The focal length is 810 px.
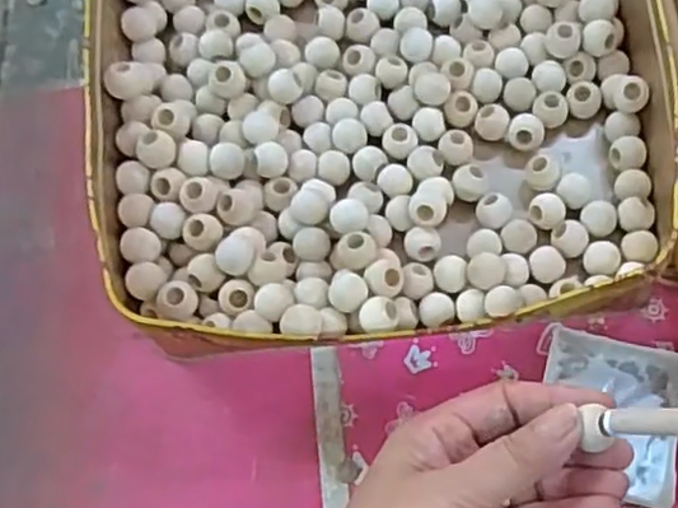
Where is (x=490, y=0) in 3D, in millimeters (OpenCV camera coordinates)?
(86, -141, 453)

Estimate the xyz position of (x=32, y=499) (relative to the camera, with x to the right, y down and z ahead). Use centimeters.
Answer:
(-15.0, 12.3, 42.1)

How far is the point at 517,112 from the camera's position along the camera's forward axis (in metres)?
0.447

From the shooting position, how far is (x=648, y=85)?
417mm

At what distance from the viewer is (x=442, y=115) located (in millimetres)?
447

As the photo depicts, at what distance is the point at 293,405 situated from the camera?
42.1 centimetres

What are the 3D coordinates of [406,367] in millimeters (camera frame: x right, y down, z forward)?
(37, 59, 420)

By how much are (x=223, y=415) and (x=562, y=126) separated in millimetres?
240

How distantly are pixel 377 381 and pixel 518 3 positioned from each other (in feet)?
0.747

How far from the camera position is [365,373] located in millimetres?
421

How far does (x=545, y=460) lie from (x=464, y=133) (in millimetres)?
200

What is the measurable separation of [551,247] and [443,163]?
76 millimetres

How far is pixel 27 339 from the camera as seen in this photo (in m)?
0.457

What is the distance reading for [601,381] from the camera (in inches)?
15.69

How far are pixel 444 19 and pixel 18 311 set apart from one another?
286 millimetres

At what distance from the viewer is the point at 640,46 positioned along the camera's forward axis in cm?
43.7

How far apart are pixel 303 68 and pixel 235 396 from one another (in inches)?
7.22

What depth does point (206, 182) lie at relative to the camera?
1.393 feet
